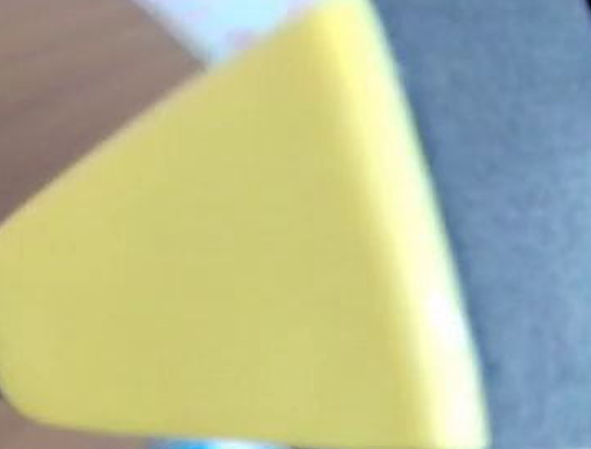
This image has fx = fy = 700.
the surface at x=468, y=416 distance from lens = 1.6 inches
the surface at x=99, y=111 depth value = 16.3 inches
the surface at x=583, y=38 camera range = 1.8 inches
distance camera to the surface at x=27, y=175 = 13.5 inches
